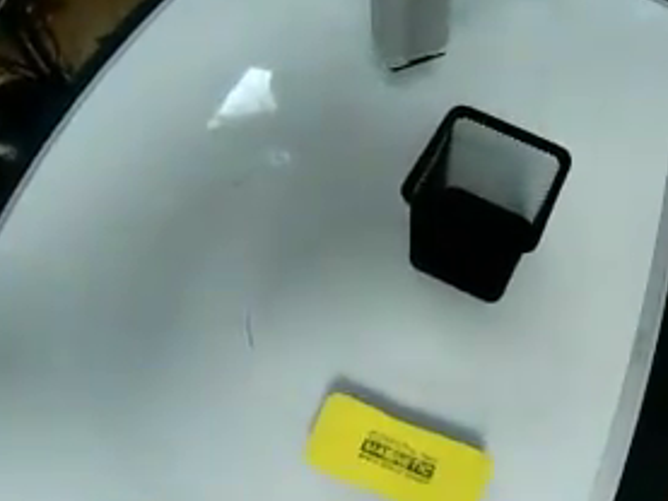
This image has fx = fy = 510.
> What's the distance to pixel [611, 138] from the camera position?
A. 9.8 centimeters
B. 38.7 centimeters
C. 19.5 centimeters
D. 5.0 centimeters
B
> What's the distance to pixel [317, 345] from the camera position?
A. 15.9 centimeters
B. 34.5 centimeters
B
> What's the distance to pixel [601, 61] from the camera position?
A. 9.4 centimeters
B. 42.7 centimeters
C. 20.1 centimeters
B
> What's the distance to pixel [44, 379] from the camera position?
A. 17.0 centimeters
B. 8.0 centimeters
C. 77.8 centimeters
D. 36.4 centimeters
D
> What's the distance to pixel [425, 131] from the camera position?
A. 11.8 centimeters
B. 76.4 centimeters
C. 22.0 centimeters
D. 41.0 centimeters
D
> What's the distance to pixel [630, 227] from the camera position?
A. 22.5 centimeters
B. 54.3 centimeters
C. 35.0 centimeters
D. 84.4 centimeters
C
